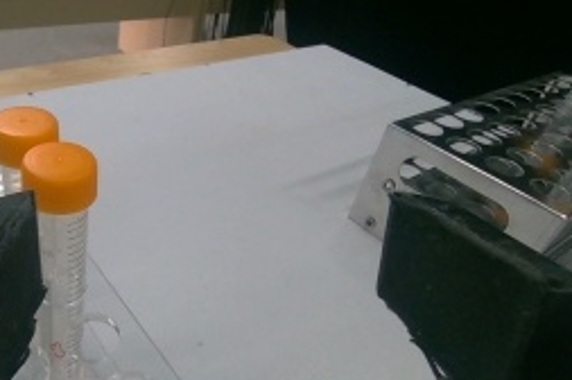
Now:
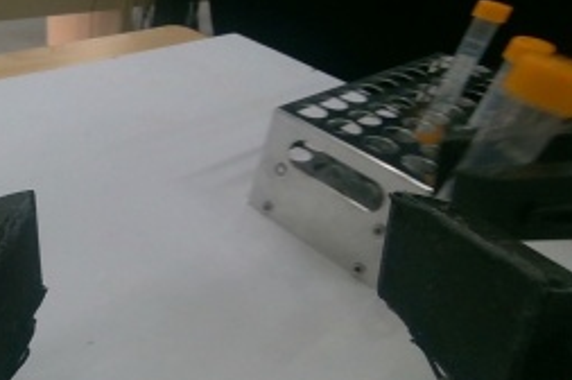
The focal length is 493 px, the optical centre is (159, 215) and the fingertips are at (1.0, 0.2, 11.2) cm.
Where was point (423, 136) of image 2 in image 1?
[549, 160]
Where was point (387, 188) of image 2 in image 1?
[511, 210]
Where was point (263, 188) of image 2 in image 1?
[366, 204]
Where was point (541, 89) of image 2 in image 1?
out of view
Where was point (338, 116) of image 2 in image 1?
[454, 134]
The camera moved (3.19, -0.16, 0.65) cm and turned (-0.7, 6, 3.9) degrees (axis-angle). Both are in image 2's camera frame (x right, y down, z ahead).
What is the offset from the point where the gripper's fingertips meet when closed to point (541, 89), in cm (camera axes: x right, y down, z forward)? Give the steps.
In image 1: out of view, so can't triangulate
Depth ≈ 13.2 cm
Right of the camera ≈ 10.4 cm
Down from the camera ≈ -3.4 cm
From the fingertips = (right, down, depth) - fingertips = (10.4, -3.4, 13.2) - (1.0, 0.2, 11.2) = (9.4, -3.6, 2.0) cm
Would the fingertips close on that exact spot? no
